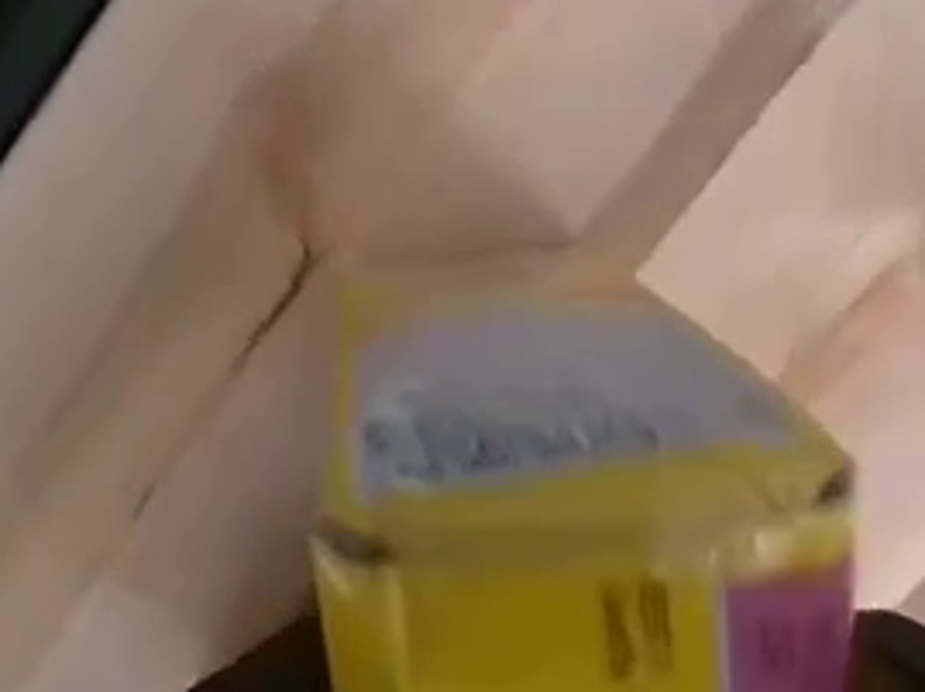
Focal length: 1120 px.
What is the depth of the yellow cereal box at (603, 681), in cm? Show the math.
Physical size ~ 4.0 cm
Edge pixels: (331, 681), (844, 681)
Size in pixels = 844 - 331 = 513 px
Depth = focal length * physical size / size in pixels = 1120 * 4.0 / 513 = 8.7 cm
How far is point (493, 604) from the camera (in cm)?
8.0
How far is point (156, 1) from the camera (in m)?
0.181
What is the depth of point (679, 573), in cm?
8.1
